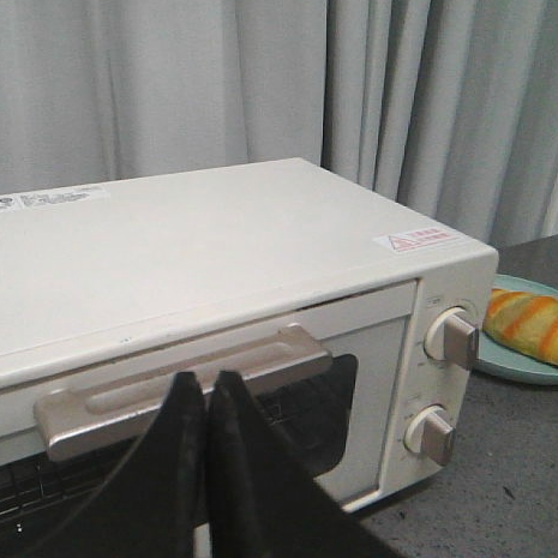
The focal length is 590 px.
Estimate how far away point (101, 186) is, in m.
0.432
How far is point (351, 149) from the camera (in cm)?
66.2
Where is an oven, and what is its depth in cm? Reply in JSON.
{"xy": [10, 335], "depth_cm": 25.8}
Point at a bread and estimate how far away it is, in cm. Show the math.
Pixel: (527, 323)
Edge pixels: (532, 356), (552, 297)
Apparent span = sqrt((552 - 532)**2 + (356 - 297)**2) = 62 px
Physical span ~ 6.6 cm
Depth = focal length * physical span / apparent span = 590 * 6.6 / 62 = 62.8 cm
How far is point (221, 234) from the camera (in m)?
0.358
